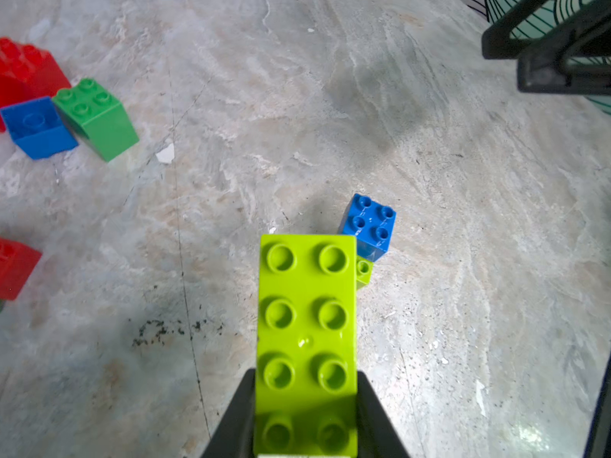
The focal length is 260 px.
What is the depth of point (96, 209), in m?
0.20
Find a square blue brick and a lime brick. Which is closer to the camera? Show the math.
Square blue brick: at (41, 135), depth ≈ 18.9 cm
Lime brick: at (305, 367), depth ≈ 8.1 cm
Comparison: 8.1 < 18.9
Closer: lime brick
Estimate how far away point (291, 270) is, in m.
0.09
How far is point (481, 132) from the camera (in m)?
0.33
